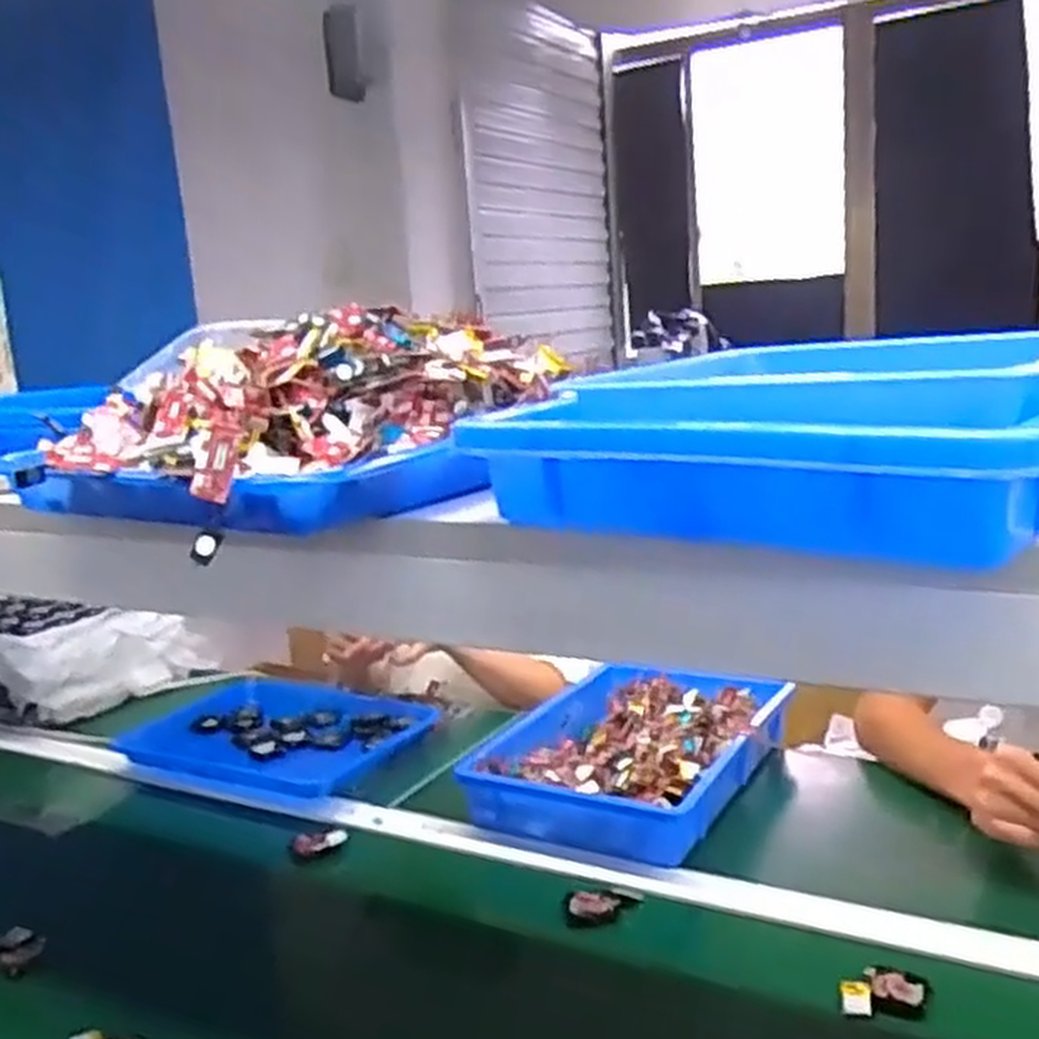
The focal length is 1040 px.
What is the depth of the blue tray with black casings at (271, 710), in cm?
130.1
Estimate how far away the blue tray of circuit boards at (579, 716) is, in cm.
113.1
